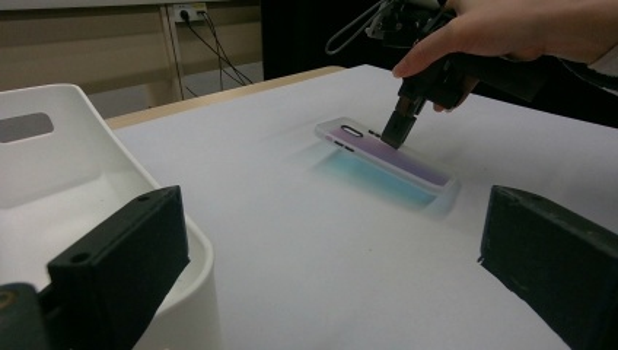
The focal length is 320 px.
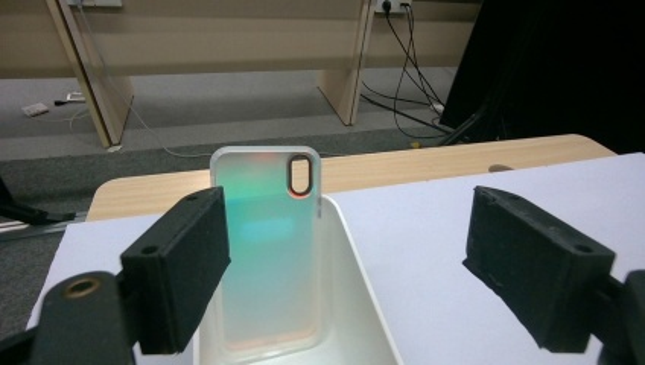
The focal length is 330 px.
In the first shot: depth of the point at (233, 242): 10 in
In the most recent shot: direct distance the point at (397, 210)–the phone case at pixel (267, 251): 7 in
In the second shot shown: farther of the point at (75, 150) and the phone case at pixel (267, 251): The point at (75, 150)
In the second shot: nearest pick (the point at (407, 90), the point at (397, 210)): The point at (397, 210)
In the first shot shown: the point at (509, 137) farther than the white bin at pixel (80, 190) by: 5 in
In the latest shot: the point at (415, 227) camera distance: 14 in
